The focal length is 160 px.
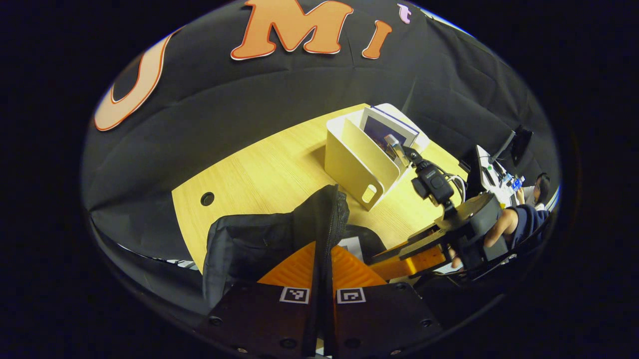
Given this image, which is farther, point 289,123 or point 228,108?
point 289,123

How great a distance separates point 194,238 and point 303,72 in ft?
2.320

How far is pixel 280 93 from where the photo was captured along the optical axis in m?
0.451

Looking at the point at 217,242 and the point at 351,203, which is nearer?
the point at 217,242

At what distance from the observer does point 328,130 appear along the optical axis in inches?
15.33

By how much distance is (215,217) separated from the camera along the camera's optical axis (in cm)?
40.7

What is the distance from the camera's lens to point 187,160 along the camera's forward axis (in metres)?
0.406

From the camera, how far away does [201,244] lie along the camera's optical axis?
34.6cm

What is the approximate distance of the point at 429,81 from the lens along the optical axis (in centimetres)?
58.1

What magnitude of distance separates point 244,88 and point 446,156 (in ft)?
2.942

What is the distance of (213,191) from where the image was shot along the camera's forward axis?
459mm

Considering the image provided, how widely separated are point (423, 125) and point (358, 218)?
45.15 inches

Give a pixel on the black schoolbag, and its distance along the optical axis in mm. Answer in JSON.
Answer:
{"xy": [259, 244], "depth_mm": 332}

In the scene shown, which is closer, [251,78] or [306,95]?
[251,78]

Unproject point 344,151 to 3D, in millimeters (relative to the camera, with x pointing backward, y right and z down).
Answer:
(-388, 64, -89)

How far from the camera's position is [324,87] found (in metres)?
0.535

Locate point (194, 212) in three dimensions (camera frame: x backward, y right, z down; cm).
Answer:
(-40.4, -41.5, 11.3)

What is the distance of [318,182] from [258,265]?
329 millimetres
